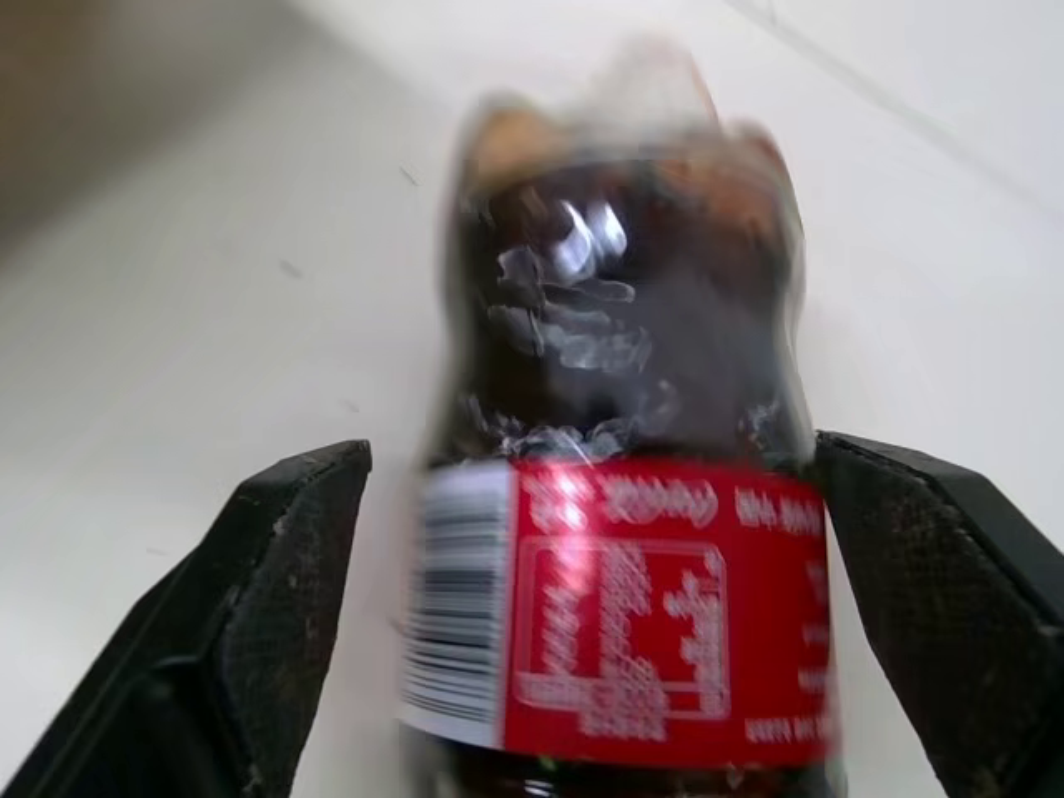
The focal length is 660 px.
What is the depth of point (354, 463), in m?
0.094
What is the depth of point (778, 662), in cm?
8.3
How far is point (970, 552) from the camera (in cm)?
6.6
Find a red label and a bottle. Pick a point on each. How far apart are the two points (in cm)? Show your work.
Red label: pixel (670, 647), depth ≈ 7.8 cm
Bottle: pixel (619, 632), depth ≈ 7.8 cm
Offset across the image ≈ 0.6 cm
Depth offset = 7.8 - 7.8 = 0.0 cm
Total distance = sqrt(offset across the image^2 + depth offset^2) = sqrt(0.6^2 + 0.0^2) = 0.6 cm
